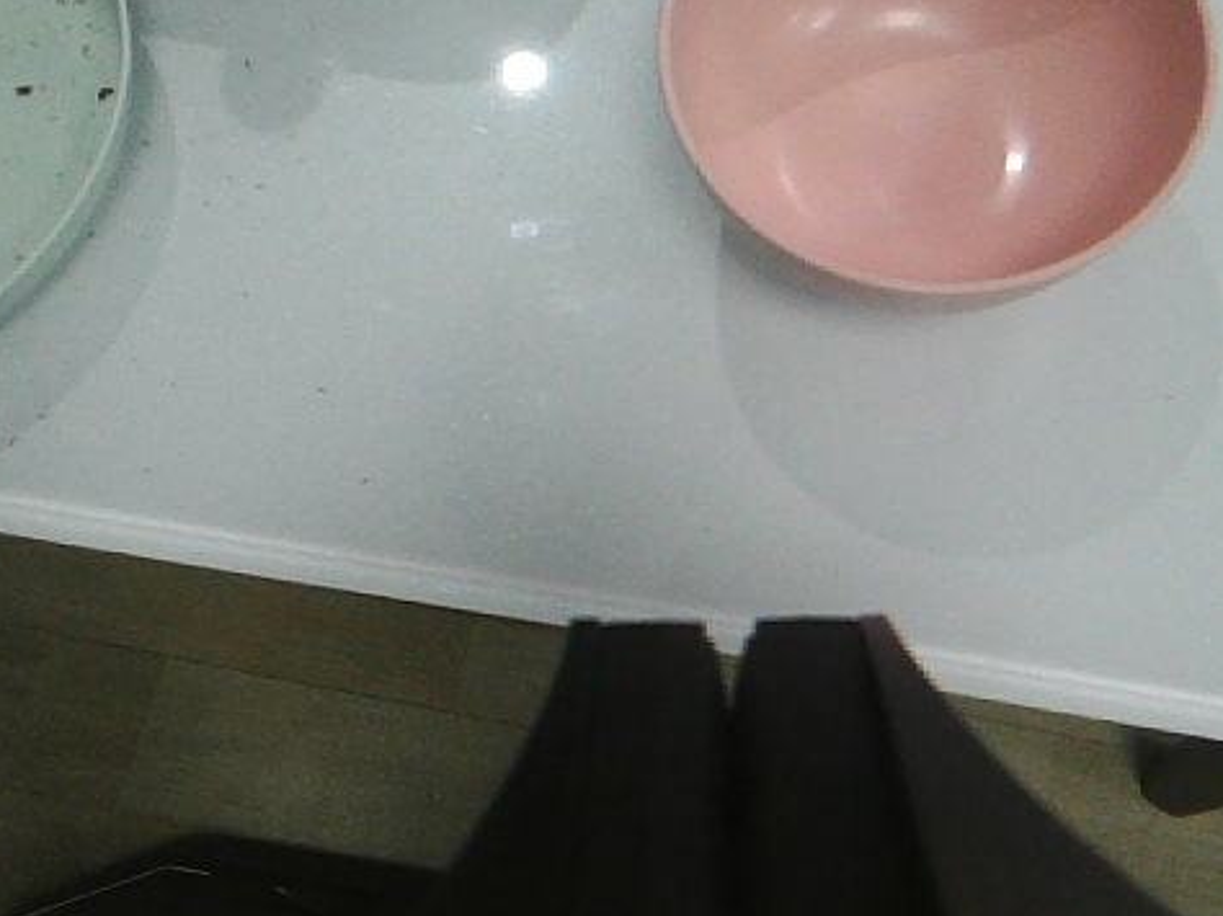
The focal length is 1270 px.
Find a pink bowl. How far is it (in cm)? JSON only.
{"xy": [935, 52], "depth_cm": 36.7}
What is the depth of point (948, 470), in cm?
33.4
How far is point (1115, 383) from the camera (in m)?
0.34
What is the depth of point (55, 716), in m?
1.08
